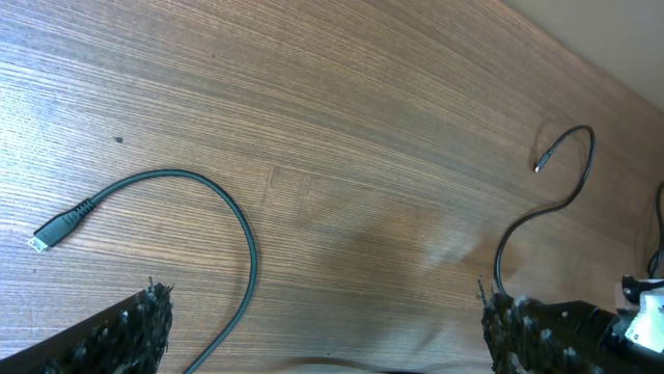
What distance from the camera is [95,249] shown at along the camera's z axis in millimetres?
247

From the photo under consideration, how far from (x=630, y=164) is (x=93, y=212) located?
2.437 ft

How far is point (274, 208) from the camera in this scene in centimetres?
30.4

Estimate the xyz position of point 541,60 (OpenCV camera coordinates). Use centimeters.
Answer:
(28.6, -17.5, 45.8)

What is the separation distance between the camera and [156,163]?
26.4 cm

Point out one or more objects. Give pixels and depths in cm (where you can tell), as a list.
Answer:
- small dark connector (52, 229): 23.3 cm
- long strand (253, 249)

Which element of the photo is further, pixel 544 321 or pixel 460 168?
pixel 460 168

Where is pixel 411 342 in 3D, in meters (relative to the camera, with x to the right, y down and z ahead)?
(0.086, 0.170, 0.369)

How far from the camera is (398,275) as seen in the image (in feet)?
1.184

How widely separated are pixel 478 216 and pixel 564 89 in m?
0.246

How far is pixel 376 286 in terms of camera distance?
1.144 feet

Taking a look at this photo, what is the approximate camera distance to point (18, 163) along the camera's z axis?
229 mm

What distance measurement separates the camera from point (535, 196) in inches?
17.92

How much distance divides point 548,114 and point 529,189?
0.111m

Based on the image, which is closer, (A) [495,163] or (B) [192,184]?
(B) [192,184]

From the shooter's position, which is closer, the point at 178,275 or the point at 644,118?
the point at 178,275

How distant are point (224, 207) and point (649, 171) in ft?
2.334

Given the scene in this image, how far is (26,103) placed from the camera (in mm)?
230
